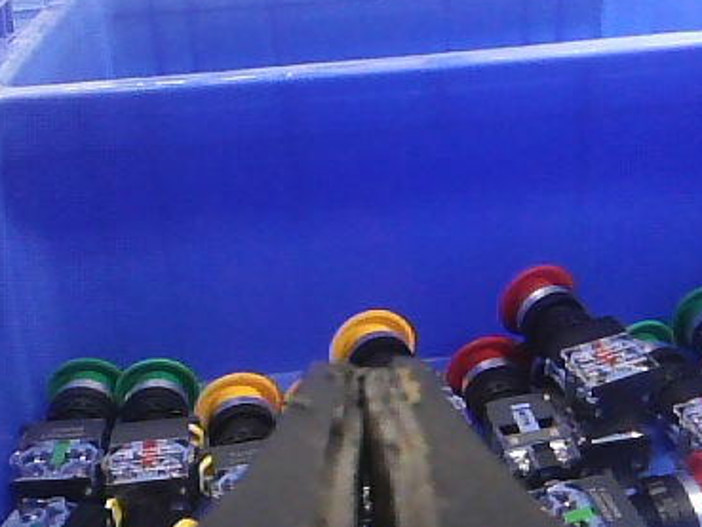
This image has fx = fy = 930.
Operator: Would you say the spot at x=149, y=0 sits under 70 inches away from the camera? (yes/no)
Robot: yes
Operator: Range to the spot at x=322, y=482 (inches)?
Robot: 3.5
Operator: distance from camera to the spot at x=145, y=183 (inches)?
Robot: 16.9
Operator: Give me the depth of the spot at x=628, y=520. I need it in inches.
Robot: 13.7
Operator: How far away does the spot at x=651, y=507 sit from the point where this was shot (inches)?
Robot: 14.0
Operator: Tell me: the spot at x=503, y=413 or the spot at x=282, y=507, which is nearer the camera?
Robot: spot at x=282, y=507
